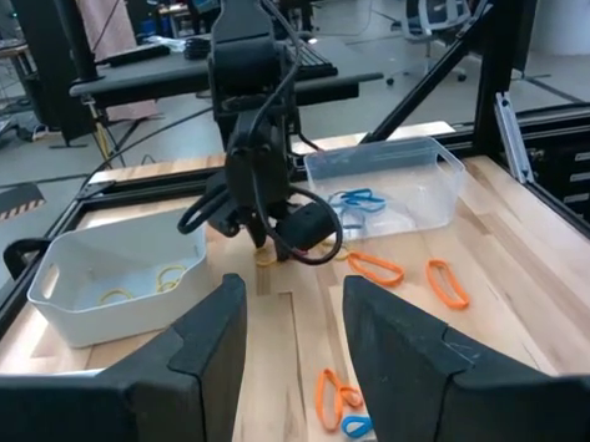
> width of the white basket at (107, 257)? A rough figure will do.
About 0.19 m, judging by the image.
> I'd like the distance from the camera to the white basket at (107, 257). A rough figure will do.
About 0.55 m from the camera.
